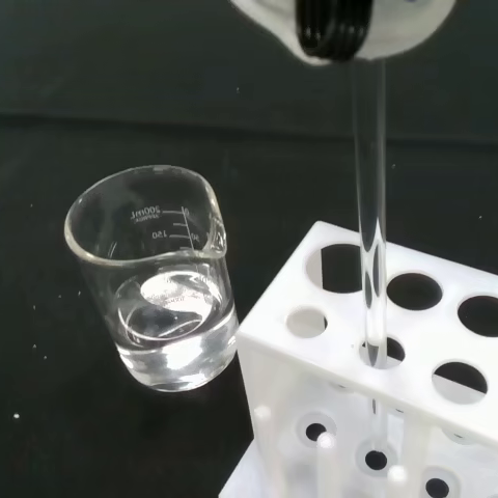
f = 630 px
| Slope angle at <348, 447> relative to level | 4 degrees |
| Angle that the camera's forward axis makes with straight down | 45 degrees |
